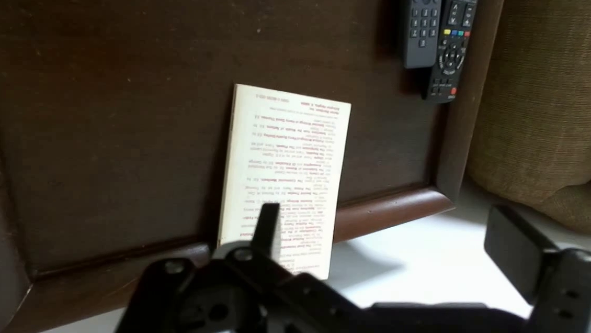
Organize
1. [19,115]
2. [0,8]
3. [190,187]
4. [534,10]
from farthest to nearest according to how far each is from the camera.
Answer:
[534,10] → [190,187] → [19,115] → [0,8]

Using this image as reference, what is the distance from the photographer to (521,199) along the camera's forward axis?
0.684 metres

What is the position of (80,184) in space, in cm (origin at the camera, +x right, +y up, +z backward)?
(-16.4, -1.3, -30.0)

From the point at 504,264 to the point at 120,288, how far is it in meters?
0.293

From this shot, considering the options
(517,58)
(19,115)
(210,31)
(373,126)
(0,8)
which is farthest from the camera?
(517,58)

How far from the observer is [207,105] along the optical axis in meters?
0.327

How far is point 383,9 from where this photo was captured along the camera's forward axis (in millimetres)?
383

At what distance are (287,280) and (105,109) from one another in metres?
0.249

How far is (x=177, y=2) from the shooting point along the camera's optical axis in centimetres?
28.8

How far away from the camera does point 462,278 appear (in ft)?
1.887

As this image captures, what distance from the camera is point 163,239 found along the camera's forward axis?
0.351 m

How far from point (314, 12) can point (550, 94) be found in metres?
0.435

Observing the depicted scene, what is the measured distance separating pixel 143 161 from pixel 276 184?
0.382 ft

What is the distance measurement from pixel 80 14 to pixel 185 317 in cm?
24.3

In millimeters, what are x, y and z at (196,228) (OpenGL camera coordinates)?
(-93, -58, -364)

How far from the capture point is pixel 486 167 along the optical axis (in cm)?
69.0

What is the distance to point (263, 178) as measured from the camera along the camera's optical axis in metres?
0.354

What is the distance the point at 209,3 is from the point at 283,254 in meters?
0.233

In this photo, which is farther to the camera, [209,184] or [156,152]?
[209,184]

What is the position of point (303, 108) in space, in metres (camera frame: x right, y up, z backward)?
(0.008, 0.055, -0.364)

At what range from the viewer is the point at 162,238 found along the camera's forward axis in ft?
1.148

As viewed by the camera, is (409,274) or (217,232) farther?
(409,274)

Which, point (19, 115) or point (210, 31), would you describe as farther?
point (210, 31)
